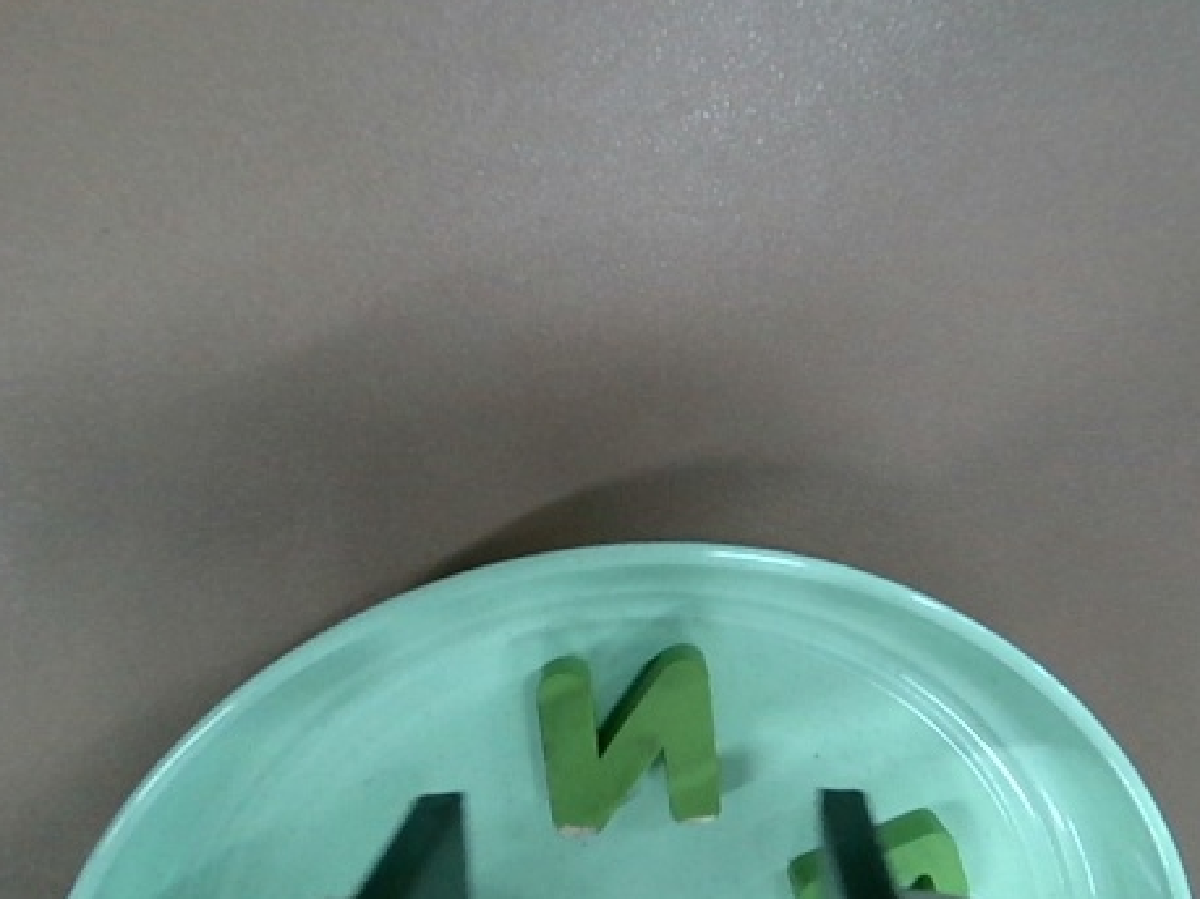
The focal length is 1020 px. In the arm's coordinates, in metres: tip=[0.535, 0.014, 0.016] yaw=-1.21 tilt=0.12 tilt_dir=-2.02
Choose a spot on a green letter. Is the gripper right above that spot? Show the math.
Green letter: at (662, 719)
Going straight down, the gripper lands at: (637, 796)
Offset right in the picture ≈ 0.005 m
Offset up in the picture ≈ 0.014 m
Picture right, in the arm's axes = (cos(yaw), sin(yaw)) = (cos(-1.21), sin(-1.21)) = (0.353, -0.936)
Picture up, in the arm's axes = (-sin(yaw), cos(yaw)) = (0.936, 0.353)
Move = offset right * picture right + offset up * picture up = 0.005 * (0.353, -0.936) + 0.014 * (0.936, 0.353) = (0.015, 0.000) m
Target = tip + move = (0.535, 0.014) + (0.015, 0.000) = (0.550, 0.014) m
Distance to move = sqrt(0.015^2 + 0.000^2) = 0.015 m
Lined up (within 0.02 m)? 0.015 < 0.02, so yes
